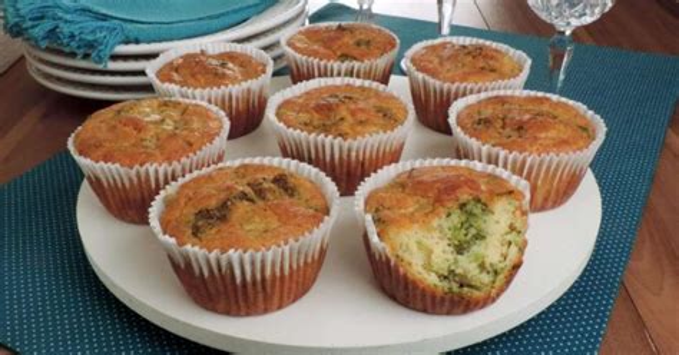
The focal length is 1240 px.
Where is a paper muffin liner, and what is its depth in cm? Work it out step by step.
Position in the image: (249, 266)
Opposite edges: (176, 275), (328, 232)
Size in the image = sqrt((328 - 176)^2 + (275 - 232)^2) = 158 px
True size: about 6.6 cm
Distance from the camera = focal length * true size / size in the image = 1240 * 6.6 / 158 = 51.8 cm
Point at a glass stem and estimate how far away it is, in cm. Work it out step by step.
Position in the image: (559, 57)
Opposite edges: (555, 92), (563, 30)
Size in the image = sqrt((563 - 555)^2 + (92 - 30)^2) = 63 px
True size: about 3.7 cm
Distance from the camera = focal length * true size / size in the image = 1240 * 3.7 / 63 = 72.8 cm
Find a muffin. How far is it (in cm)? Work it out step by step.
Position in the image: (247, 232)
Opposite edges: (165, 249), (337, 212)
Size in the image = sqrt((337 - 165)^2 + (249 - 212)^2) = 176 px
True size: about 7.5 cm
Distance from the camera = focal length * true size / size in the image = 1240 * 7.5 / 176 = 52.8 cm
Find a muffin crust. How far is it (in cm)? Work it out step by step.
Position in the image: (244, 208)
Opposite edges: (161, 216), (325, 201)
Size in the image = sqrt((325 - 161)^2 + (216 - 201)^2) = 165 px
True size: about 7.2 cm
Distance from the camera = focal length * true size / size in the image = 1240 * 7.2 / 165 = 54.1 cm
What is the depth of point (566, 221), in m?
0.588
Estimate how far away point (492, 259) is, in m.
0.525
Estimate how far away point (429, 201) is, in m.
0.542
